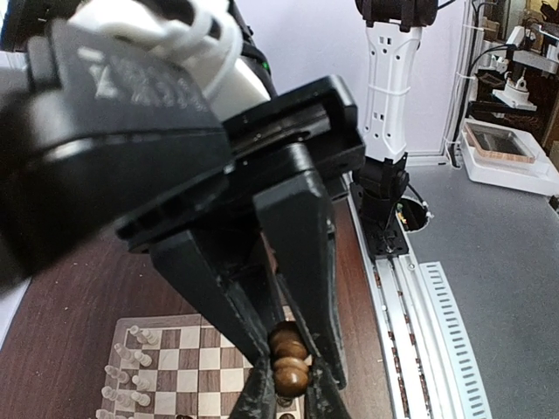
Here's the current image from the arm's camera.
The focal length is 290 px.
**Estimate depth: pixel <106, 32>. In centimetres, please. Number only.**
3

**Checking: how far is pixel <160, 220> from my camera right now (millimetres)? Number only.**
90

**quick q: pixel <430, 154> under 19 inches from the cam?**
no

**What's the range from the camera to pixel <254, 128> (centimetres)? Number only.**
9

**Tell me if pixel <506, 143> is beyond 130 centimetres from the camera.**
no

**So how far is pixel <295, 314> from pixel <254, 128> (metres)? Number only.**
0.06

